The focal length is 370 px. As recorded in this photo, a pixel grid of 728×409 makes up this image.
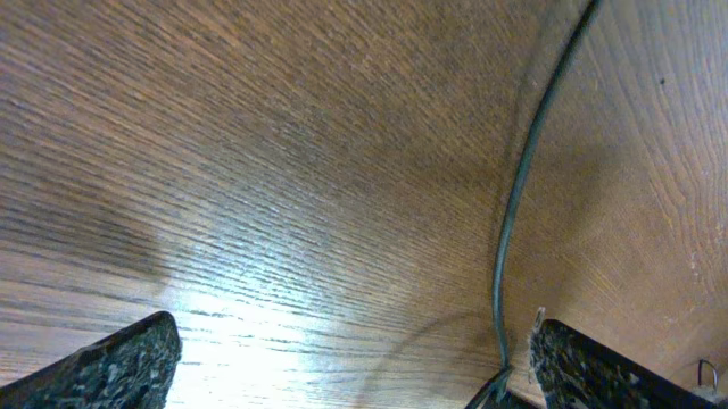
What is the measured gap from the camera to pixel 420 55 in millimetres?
106

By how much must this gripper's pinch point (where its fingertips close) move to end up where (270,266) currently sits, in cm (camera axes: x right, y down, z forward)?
(-2.9, -1.4, 2.2)

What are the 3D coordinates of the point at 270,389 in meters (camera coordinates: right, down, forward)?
(-0.037, 0.073, 0.145)

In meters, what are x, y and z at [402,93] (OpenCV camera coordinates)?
(0.011, -0.033, 0.109)

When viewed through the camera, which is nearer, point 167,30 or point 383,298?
point 167,30

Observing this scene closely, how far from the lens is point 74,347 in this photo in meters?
0.101

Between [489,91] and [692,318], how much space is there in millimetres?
444

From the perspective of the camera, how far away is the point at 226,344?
124 mm

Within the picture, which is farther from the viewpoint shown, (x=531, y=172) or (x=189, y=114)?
(x=531, y=172)

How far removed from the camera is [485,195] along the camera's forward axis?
14.7 cm

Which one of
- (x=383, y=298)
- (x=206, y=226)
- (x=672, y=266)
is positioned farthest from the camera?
(x=672, y=266)

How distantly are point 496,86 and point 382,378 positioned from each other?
0.140 metres

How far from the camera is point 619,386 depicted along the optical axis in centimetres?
6.7

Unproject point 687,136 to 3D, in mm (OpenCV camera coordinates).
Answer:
(176, -38, 200)

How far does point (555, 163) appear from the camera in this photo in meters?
0.158

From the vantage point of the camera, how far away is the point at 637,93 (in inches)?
6.33

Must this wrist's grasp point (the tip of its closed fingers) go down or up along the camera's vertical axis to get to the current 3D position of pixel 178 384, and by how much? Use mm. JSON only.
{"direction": "down", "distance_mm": 27}

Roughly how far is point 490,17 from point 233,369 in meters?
0.145

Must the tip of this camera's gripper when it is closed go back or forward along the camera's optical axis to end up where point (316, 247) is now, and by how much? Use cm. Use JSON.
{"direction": "forward", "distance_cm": 2.7}

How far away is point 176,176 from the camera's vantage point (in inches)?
3.62

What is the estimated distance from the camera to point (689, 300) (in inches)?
14.20

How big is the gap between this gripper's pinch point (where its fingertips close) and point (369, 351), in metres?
0.074

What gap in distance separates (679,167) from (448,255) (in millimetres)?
165

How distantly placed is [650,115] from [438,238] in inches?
4.83

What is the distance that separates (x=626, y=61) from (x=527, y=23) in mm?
62

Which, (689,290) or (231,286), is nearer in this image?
(231,286)

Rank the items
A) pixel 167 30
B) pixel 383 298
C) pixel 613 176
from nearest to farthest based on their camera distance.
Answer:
pixel 167 30 < pixel 383 298 < pixel 613 176
